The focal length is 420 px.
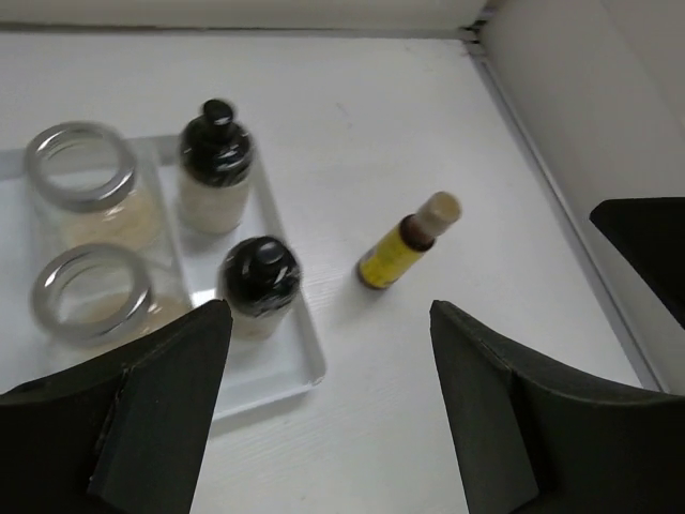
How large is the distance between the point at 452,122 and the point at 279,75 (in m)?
0.247

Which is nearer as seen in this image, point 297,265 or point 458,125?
point 297,265

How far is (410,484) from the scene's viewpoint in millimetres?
390

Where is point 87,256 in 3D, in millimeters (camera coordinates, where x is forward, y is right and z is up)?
(271, -169, 4)

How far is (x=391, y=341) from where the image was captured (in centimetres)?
43.8

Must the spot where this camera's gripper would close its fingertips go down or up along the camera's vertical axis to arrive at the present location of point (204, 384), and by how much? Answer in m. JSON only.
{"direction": "down", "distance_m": 0.020}

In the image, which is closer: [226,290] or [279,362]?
[226,290]

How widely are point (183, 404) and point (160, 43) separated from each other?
0.509m

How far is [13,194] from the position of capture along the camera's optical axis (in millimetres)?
369

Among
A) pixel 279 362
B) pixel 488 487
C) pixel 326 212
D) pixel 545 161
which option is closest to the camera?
pixel 488 487

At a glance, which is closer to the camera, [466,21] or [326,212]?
[326,212]

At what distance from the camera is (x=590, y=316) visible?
0.541 metres

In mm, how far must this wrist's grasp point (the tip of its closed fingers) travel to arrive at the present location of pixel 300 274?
169

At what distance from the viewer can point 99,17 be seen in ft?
1.538

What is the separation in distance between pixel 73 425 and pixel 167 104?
46.6 cm

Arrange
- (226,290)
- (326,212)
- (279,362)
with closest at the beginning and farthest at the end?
1. (226,290)
2. (279,362)
3. (326,212)

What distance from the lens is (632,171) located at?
0.567 meters

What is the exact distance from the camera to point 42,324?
0.809 ft

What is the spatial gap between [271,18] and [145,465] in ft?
1.952

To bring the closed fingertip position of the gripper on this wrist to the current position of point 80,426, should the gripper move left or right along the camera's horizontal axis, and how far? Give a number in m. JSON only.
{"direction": "left", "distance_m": 0.036}

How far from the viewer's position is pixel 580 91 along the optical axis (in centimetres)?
60.7

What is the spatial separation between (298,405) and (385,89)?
1.402 feet

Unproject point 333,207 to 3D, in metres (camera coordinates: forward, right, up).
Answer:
(0.475, -0.014, 0.063)

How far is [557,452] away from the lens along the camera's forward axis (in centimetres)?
6.2

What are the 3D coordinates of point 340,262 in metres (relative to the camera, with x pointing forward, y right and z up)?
(0.453, -0.005, 0.000)

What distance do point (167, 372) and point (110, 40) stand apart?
20.06 inches

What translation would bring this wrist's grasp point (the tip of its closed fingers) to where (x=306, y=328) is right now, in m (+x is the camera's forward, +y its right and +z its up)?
(0.246, -0.031, -0.045)
